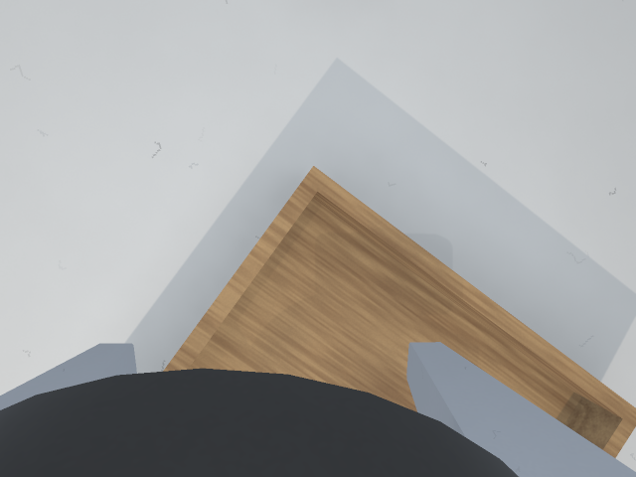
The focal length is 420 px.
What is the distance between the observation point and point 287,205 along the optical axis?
0.169 meters

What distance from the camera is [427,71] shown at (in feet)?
0.671

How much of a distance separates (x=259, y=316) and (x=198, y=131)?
8.9cm

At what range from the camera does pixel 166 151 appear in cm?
19.1

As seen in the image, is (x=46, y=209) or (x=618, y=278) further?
(x=618, y=278)

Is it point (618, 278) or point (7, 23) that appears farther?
point (618, 278)

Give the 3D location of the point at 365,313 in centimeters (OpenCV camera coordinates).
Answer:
(2.2, 3.5, 19.9)

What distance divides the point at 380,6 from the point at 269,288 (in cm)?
14.4

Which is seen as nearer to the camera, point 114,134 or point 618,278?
point 114,134

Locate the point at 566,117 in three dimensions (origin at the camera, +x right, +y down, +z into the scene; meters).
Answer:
(0.126, -0.061, 0.214)

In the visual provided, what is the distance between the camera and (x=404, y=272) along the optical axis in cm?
20.1

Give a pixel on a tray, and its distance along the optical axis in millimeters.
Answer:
(371, 311), 199 millimeters

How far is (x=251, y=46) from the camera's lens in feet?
0.638

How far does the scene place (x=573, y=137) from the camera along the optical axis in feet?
0.702

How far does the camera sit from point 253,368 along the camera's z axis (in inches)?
7.61

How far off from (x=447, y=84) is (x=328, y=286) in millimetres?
114

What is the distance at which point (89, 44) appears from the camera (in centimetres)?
18.6
